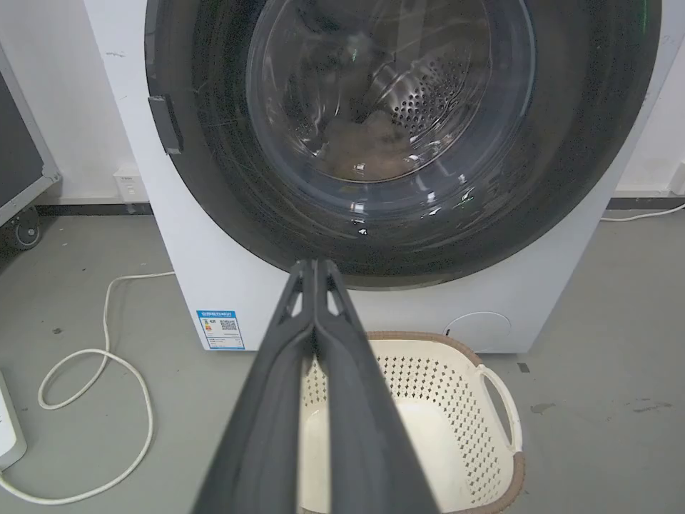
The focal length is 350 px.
**Question:** The perforated drum at (x=428, y=93) and pixel (x=504, y=347): which is further from the camera?
**Answer:** Pixel (x=504, y=347).

**Question:** How far is the basket at (x=437, y=341) from where the picture was taken? Give it in inches.
**Answer:** 21.1 inches.

**Question:** Find which of pixel (x=163, y=288) and the door at (x=393, y=93) lies farther from the camera.
**Answer:** Pixel (x=163, y=288).

